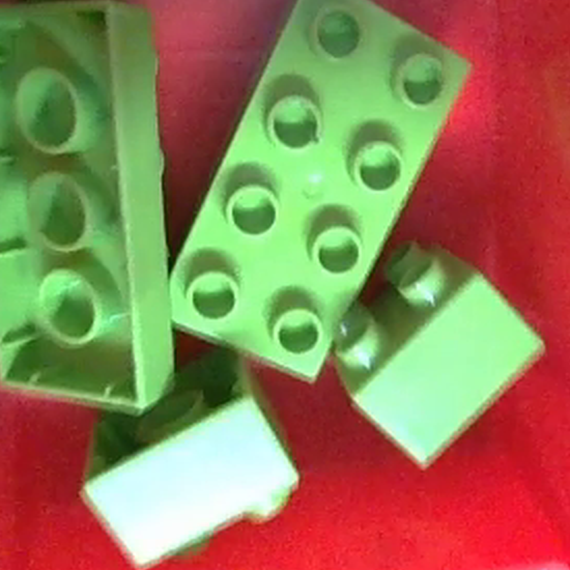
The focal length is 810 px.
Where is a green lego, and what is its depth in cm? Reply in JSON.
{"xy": [57, 77], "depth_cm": 12.3}
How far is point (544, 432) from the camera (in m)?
0.156
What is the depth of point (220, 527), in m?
0.152
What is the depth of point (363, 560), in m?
0.148
